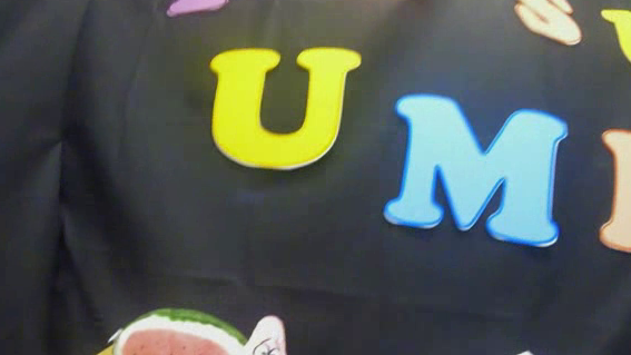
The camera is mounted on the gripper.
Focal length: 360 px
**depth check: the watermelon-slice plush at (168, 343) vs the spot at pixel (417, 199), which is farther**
the spot at pixel (417, 199)

